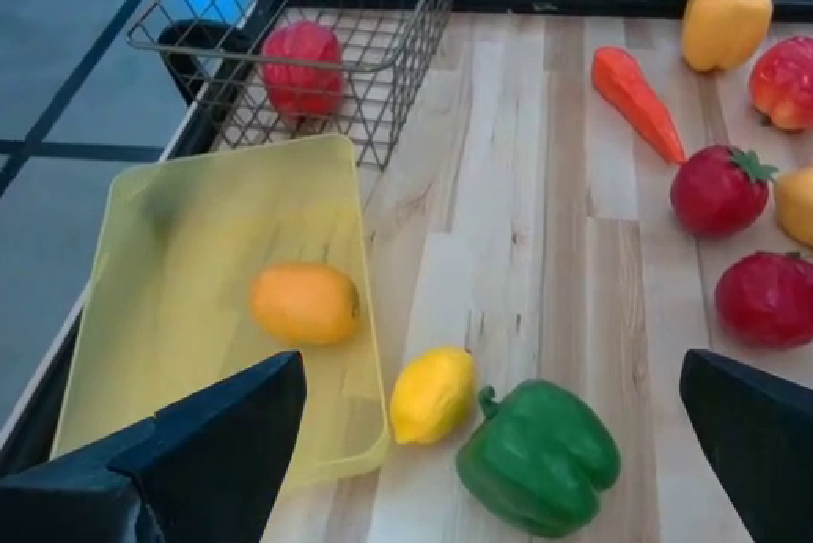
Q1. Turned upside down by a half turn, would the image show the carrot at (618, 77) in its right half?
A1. no

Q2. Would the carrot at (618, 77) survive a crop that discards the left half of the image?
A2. yes

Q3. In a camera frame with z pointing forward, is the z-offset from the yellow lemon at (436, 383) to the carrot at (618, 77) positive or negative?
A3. positive

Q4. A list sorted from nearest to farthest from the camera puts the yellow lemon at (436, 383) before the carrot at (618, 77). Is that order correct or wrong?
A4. correct

